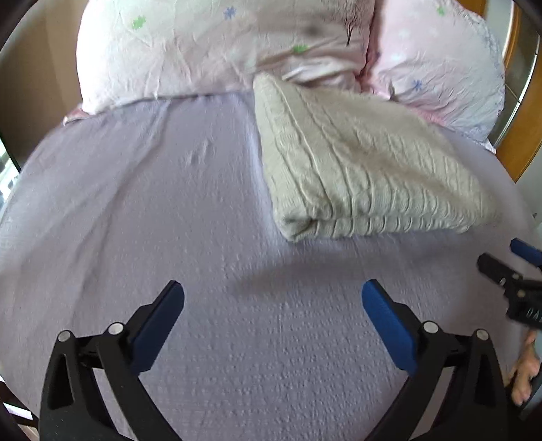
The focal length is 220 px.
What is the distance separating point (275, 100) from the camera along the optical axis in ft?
0.531

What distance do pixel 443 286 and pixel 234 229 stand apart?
185 mm

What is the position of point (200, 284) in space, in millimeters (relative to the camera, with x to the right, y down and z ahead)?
(-46, 41, 132)

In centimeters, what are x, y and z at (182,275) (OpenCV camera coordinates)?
(-5.9, 3.7, 13.5)

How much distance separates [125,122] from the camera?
0.804 feet

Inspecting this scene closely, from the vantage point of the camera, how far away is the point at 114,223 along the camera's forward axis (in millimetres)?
151

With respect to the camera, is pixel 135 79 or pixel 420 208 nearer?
pixel 420 208

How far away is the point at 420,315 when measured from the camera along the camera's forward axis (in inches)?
4.89

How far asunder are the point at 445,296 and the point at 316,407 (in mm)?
137

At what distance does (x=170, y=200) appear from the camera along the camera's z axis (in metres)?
0.170

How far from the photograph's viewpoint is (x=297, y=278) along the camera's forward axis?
14.0 centimetres

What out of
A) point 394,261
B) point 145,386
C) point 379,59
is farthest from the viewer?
point 379,59

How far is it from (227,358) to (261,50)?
0.347 meters

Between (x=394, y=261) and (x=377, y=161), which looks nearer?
(x=377, y=161)

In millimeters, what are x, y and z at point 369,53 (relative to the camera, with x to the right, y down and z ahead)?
(190, -327, 296)

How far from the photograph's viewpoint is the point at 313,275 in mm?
142

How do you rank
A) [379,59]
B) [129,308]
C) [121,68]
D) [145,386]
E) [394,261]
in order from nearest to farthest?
[145,386]
[129,308]
[394,261]
[121,68]
[379,59]

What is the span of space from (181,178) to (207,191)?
3.2 centimetres

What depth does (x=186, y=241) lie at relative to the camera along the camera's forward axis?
150mm

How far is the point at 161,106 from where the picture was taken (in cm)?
26.7

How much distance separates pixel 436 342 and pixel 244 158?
0.206 m

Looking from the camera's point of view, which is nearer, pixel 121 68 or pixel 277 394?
pixel 277 394

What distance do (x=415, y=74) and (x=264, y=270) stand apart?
1.401ft
